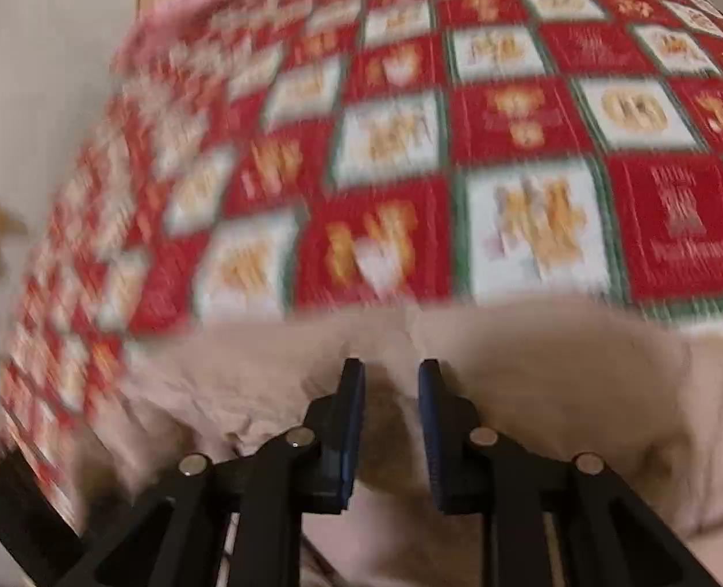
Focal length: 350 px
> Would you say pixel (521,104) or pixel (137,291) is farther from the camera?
pixel (137,291)
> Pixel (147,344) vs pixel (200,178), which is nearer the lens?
pixel (147,344)
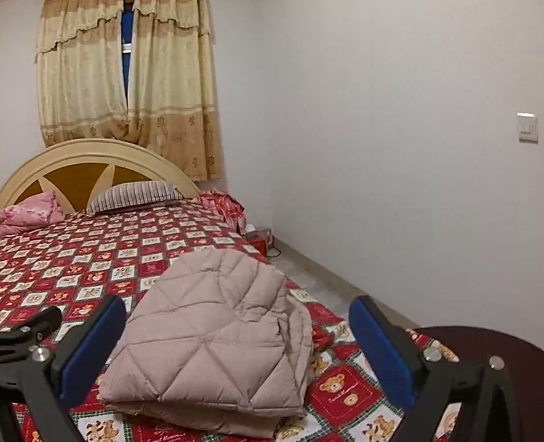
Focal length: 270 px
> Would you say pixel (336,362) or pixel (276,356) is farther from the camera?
pixel (336,362)
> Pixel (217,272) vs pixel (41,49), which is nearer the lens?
pixel (217,272)
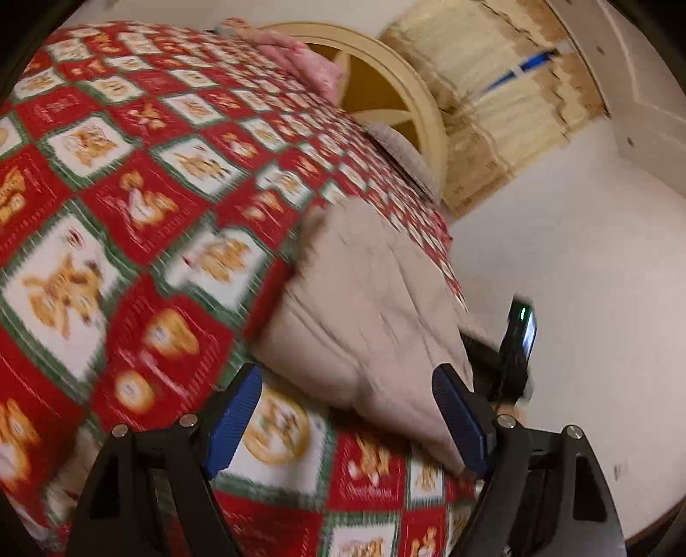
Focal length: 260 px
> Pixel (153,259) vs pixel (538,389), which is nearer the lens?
pixel (153,259)
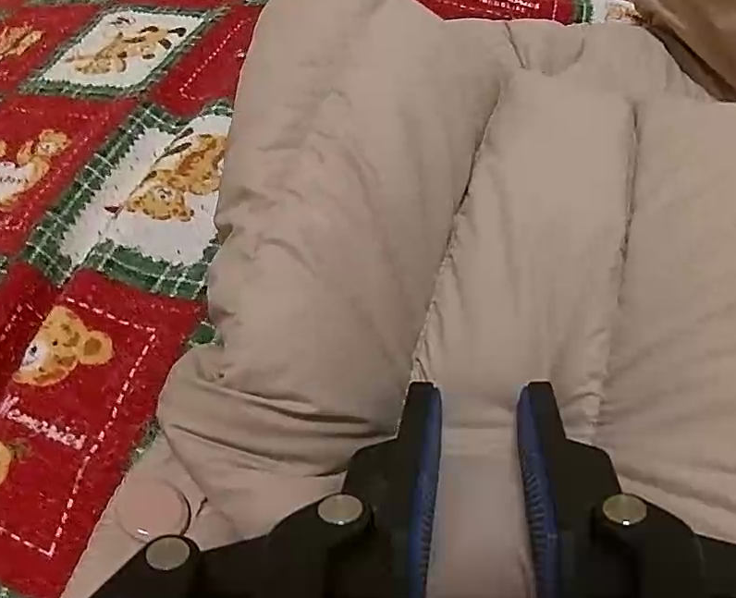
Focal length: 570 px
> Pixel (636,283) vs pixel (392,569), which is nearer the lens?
pixel (392,569)
